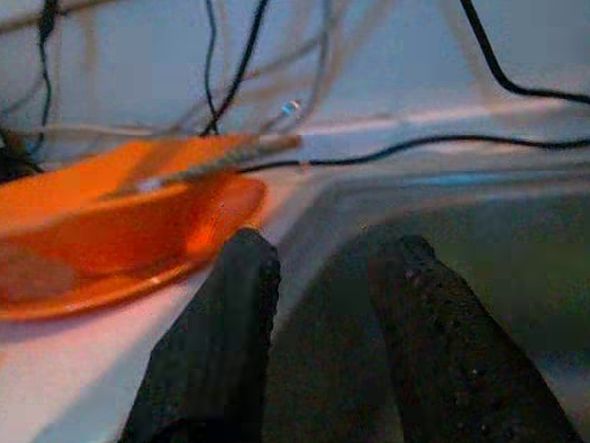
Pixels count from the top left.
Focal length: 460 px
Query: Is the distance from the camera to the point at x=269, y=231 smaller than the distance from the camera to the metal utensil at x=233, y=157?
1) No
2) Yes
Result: 1
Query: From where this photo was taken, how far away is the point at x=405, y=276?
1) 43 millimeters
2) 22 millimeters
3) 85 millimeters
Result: 3
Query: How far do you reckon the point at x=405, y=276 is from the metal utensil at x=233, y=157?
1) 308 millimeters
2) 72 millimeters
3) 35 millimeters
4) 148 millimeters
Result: 4
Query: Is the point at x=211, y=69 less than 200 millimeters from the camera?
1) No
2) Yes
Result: 1
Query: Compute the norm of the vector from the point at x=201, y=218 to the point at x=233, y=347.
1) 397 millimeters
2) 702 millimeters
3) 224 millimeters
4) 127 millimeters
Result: 3
